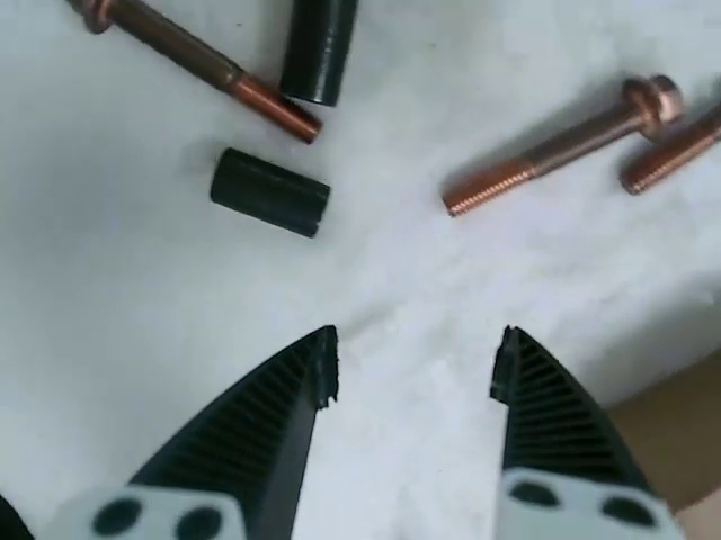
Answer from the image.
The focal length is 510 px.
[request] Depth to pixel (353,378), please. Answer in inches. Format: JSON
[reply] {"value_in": 7.5}
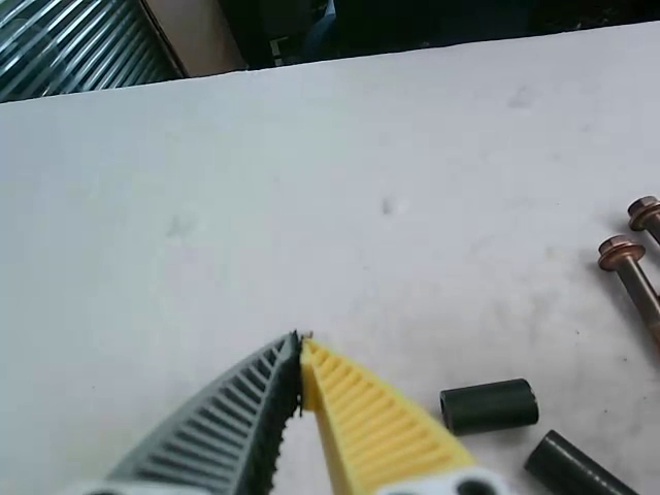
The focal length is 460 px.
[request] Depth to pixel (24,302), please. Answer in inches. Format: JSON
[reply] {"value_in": 11.8}
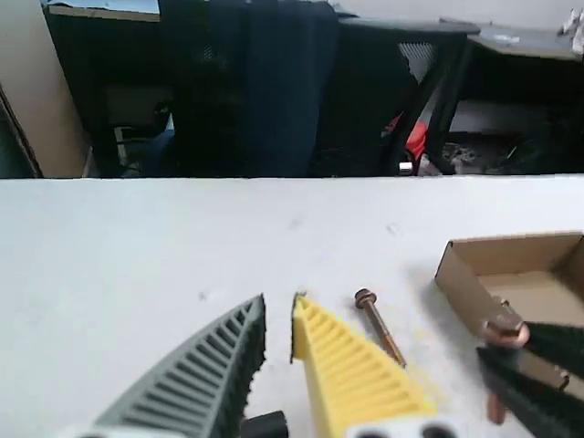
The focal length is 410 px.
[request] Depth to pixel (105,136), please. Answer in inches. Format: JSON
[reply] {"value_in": 57.8}
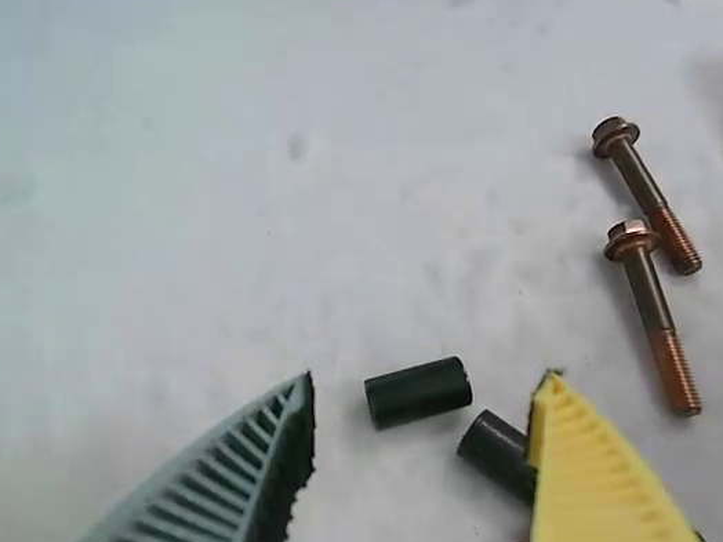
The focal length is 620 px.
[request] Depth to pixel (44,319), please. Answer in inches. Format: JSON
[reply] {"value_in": 9.6}
